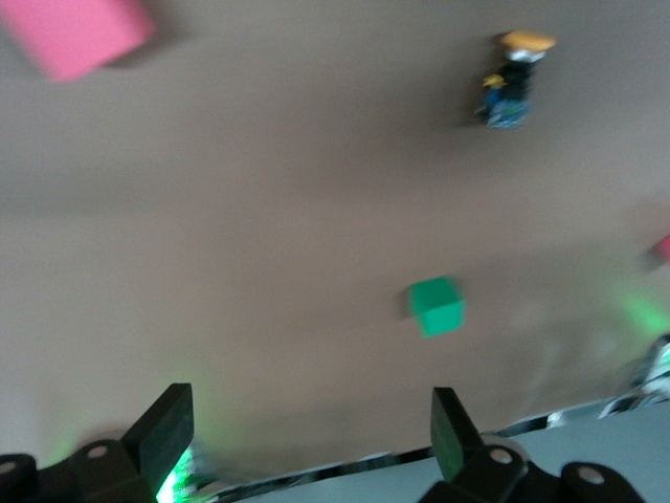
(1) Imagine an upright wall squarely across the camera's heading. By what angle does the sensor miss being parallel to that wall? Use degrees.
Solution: 51
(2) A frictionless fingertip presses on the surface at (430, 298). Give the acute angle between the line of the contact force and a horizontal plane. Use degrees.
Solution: 1
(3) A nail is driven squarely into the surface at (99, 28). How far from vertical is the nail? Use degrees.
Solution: 2
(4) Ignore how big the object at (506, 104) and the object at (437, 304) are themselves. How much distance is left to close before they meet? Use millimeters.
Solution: 206
